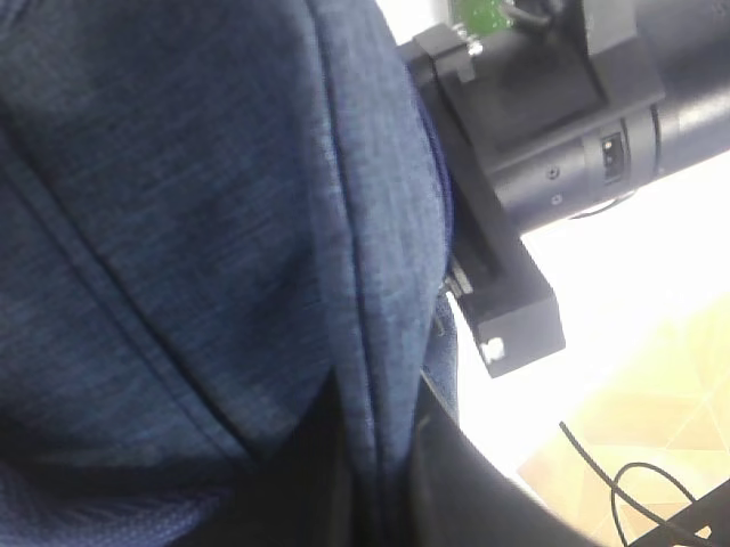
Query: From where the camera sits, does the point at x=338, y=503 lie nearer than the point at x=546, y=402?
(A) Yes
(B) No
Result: A
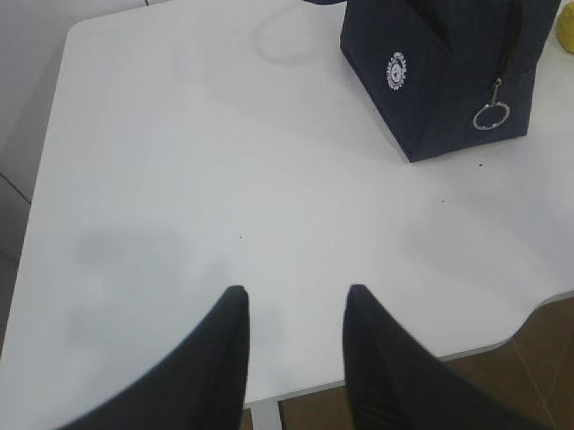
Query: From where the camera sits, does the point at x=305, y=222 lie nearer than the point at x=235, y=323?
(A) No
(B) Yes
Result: A
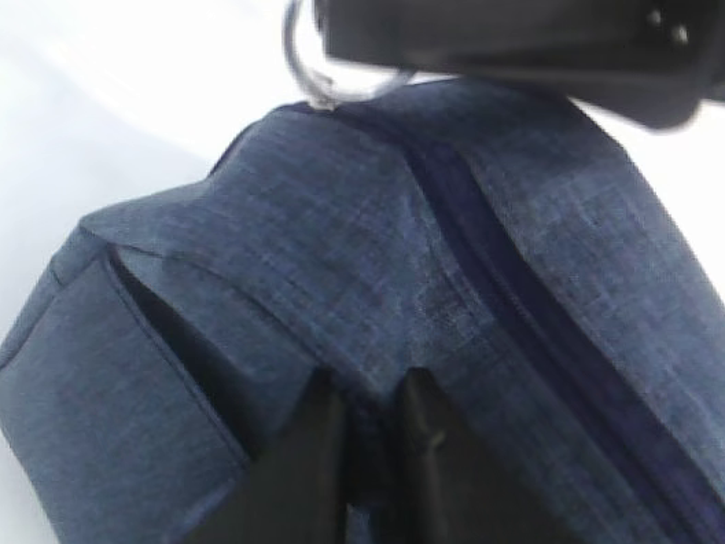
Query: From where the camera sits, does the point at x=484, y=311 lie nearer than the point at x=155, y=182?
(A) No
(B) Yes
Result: B
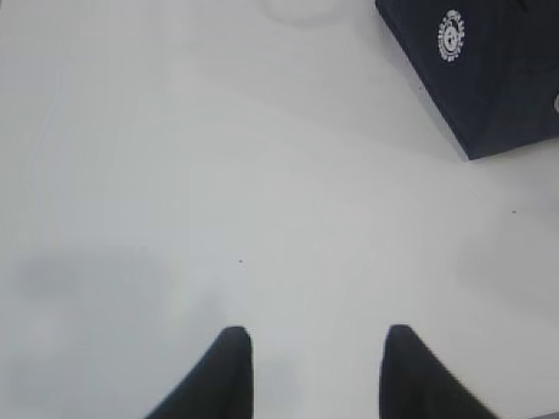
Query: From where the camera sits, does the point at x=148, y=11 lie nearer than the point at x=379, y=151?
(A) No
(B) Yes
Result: A
